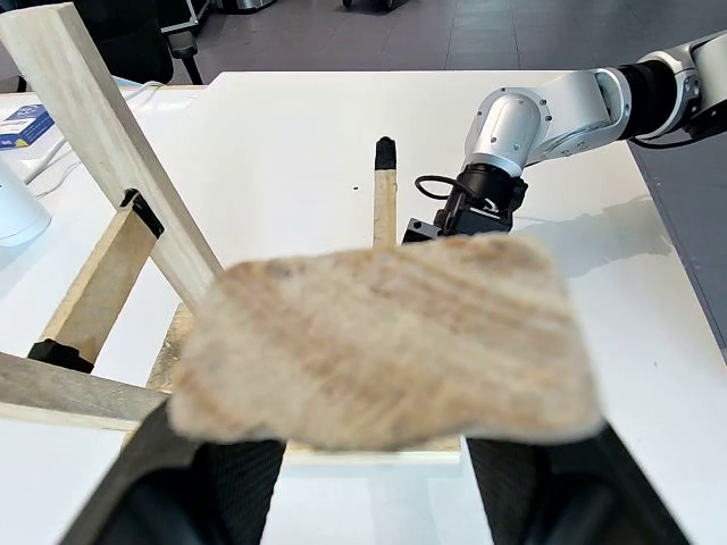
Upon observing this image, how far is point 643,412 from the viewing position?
25.8cm

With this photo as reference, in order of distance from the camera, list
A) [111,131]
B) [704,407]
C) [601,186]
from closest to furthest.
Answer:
[111,131] → [704,407] → [601,186]

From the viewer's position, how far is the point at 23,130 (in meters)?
0.557

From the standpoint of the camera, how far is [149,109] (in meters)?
0.604

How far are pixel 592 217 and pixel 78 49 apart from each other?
0.449 metres

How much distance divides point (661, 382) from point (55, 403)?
383 millimetres

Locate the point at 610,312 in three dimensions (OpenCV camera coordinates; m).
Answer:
(0.217, 0.014, 0.312)

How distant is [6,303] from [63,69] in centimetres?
33.1

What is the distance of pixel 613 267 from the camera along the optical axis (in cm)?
34.3

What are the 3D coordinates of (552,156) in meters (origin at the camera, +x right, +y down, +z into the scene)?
(0.163, -0.127, 0.310)

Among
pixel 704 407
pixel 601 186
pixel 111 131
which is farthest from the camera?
pixel 601 186

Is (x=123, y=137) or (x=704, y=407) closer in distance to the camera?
(x=123, y=137)

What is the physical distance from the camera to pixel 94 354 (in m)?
0.174

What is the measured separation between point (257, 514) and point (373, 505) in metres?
0.186

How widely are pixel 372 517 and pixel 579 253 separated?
31.5cm

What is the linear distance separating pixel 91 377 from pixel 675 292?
44.4 centimetres

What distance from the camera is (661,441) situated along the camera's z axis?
245mm

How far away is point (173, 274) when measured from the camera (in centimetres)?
24.9

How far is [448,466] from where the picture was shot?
0.243 meters

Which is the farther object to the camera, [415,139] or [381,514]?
[415,139]

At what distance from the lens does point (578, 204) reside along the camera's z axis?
401mm

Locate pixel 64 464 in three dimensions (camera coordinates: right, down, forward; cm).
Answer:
(-23.1, 12.6, 25.6)

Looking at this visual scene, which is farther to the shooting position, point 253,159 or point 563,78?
point 253,159
